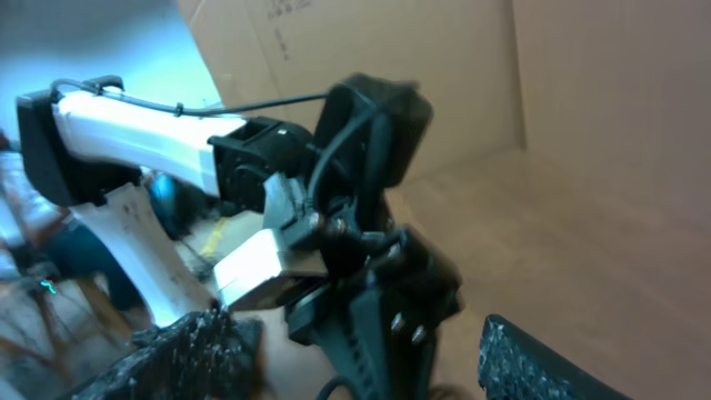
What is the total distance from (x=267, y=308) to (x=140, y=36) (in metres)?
3.957

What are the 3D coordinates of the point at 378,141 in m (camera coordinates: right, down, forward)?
(0.016, -0.036, 0.228)

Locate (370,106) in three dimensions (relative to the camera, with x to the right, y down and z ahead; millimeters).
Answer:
(11, -57, 223)

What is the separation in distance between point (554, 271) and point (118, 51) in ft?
13.014

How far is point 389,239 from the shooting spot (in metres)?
0.205

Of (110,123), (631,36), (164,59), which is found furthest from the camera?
(164,59)

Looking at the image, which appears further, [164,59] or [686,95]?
[164,59]

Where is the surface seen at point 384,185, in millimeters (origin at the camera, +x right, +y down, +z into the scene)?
(22, -9, 248)

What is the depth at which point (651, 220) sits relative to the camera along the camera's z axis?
63.3cm

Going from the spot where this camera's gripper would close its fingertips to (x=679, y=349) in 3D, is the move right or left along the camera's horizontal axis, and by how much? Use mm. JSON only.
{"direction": "right", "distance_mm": 385}

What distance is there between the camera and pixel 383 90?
0.246 m

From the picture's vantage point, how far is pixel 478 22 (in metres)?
0.972

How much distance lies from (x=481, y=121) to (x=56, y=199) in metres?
1.016

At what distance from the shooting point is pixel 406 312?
205mm

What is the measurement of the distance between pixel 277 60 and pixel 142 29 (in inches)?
124.22

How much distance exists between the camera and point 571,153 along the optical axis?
820 mm

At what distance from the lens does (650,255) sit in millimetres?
563

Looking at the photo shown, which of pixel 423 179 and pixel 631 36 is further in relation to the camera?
pixel 423 179

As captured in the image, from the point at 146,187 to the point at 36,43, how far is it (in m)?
3.978

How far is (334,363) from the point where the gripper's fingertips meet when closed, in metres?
0.109

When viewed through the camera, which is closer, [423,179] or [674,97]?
[674,97]

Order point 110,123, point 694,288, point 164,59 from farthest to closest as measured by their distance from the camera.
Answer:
point 164,59
point 694,288
point 110,123

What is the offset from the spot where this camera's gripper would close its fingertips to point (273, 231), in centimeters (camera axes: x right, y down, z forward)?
(-3.6, -2.0, 7.2)

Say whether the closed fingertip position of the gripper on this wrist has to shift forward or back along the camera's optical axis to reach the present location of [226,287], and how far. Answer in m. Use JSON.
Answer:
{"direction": "forward", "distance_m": 0.071}

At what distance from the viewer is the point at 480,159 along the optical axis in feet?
3.605

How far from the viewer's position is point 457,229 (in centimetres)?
79.5

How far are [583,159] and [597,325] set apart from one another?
430 millimetres
